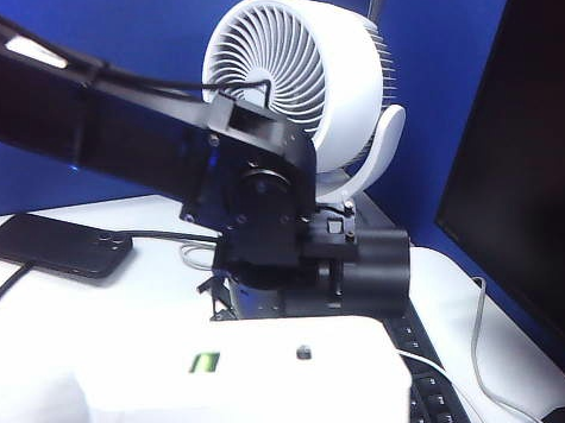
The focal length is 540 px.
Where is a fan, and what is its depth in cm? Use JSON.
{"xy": [321, 54], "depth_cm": 55.3}
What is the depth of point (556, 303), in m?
0.438
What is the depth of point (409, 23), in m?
0.733
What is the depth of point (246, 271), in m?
0.317
